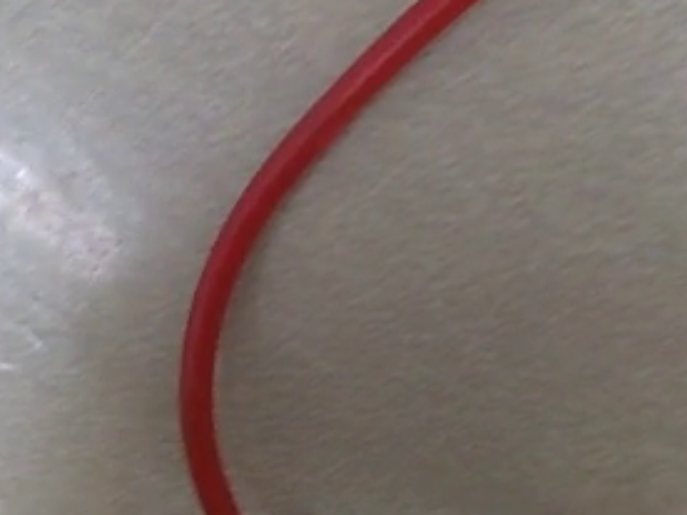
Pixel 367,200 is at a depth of 3in.
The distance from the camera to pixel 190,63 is 3in.
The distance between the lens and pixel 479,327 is 4in.
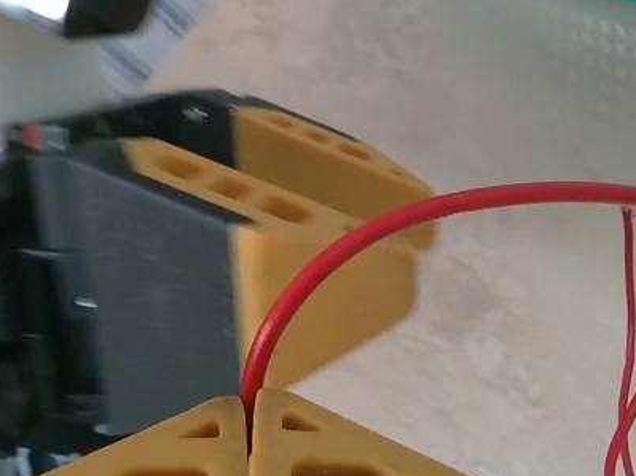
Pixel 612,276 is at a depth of 13in.
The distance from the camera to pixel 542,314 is 13in.
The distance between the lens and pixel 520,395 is 13in.
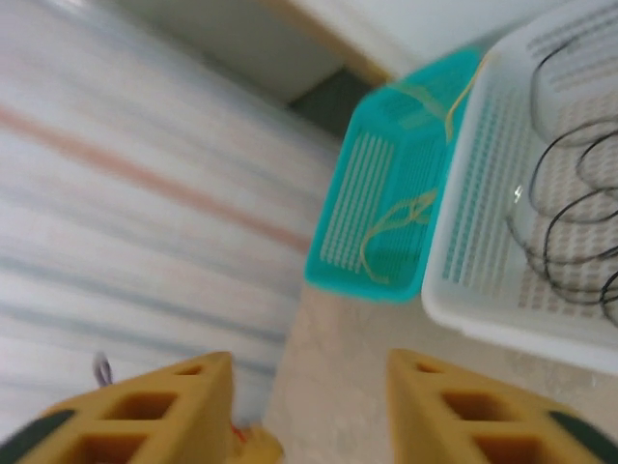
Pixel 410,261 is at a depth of 23in.
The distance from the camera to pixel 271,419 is 30in.
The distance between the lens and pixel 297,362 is 29in.
